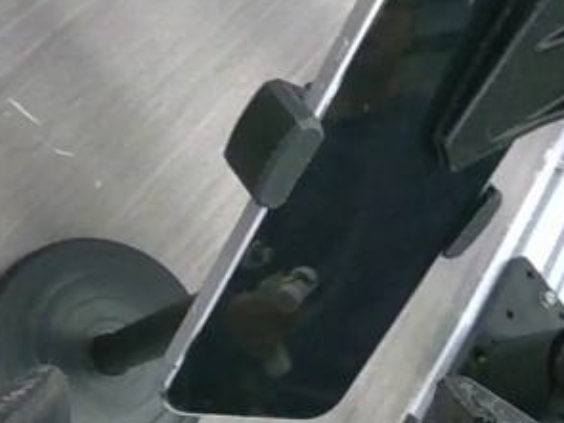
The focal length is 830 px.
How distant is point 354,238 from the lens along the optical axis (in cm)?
22.7

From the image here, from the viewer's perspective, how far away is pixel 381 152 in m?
0.22

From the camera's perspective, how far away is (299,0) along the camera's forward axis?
0.53 m

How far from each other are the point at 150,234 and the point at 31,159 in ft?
0.22

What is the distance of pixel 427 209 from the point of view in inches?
9.23

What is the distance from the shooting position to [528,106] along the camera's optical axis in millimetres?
224

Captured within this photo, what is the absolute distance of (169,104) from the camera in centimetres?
44.6

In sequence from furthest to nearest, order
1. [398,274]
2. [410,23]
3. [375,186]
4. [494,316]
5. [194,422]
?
[494,316] > [194,422] > [398,274] > [375,186] > [410,23]

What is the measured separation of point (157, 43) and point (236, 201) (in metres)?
0.10

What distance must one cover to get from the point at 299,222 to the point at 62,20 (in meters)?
0.26

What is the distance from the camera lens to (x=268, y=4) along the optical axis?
1.682ft

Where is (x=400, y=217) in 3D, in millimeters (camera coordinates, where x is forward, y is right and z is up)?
(231, 33, -2)

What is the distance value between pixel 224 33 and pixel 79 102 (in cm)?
10.9

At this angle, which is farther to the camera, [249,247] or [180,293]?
[180,293]

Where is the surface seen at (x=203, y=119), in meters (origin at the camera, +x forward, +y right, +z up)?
(0.457, -0.043, 0.049)

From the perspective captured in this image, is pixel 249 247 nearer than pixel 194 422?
Yes

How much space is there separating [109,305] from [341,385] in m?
0.16

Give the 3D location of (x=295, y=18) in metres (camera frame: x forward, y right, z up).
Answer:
(0.523, 0.008, 0.118)

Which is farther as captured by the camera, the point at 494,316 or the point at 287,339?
the point at 494,316

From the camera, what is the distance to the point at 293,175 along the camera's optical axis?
205mm

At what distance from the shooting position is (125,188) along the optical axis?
0.41 metres

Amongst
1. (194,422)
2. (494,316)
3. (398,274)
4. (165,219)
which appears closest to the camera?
(398,274)

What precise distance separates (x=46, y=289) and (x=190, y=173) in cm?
11.0
